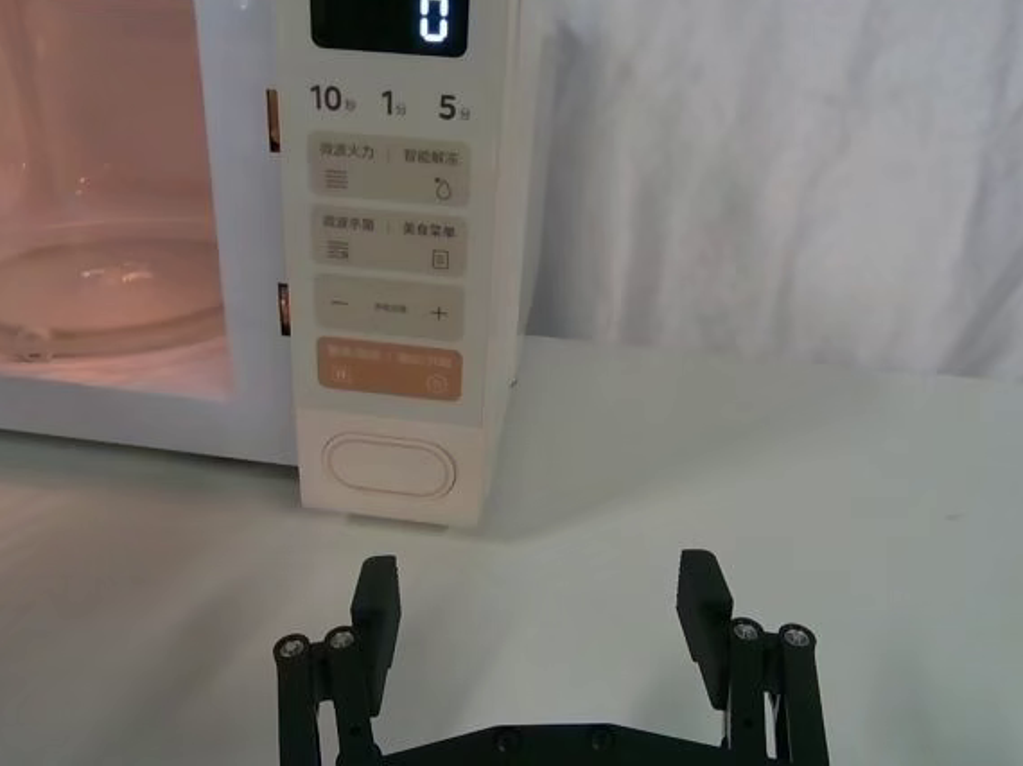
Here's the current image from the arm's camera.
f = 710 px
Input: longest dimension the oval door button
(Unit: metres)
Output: 0.058 m
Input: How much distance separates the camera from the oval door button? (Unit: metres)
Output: 0.299 m
